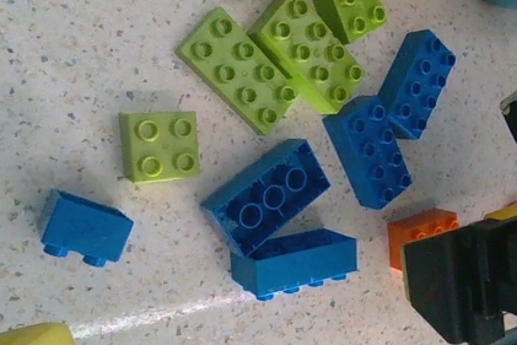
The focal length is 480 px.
the lime brick near <160, 147> how wide
In cm, please. Round it. Answer: approximately 3 cm
How wide is the blue lego near <283, 183> from the gripper's point of view (cm)? Round it. Answer: approximately 4 cm
Planning a pinch grasp on the small blue brick near <414, 85>: how wide is it (cm)? Round it. Answer: approximately 4 cm
What is the depth value of the lime brick near <160, 147> (cm)? Round it. Answer: approximately 22 cm
Work out how far the blue lego near <283, 183> is from the camera's viewpoint. In cm, please. Round it. Answer: approximately 26 cm
Estimate depth: the small blue brick near <414, 85>. In cm, please. Round it. Answer: approximately 30 cm
